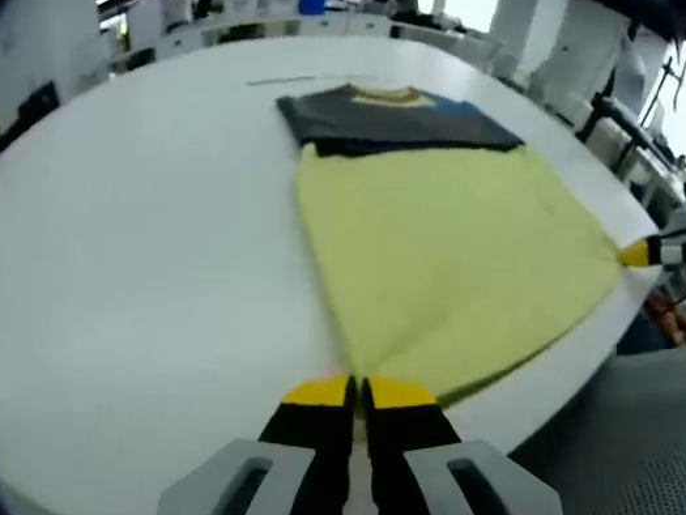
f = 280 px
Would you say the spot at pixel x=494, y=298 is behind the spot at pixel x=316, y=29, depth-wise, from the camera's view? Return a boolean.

false

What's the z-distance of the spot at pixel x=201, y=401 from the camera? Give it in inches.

4.9 inches

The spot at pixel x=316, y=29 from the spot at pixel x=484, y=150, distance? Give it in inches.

86.8 inches

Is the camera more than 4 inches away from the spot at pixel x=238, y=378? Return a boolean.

true

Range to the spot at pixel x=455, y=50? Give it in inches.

72.6 inches

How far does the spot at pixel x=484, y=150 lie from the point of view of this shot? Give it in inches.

11.8 inches

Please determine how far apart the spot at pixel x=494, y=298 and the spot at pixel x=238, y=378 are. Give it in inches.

6.6 inches

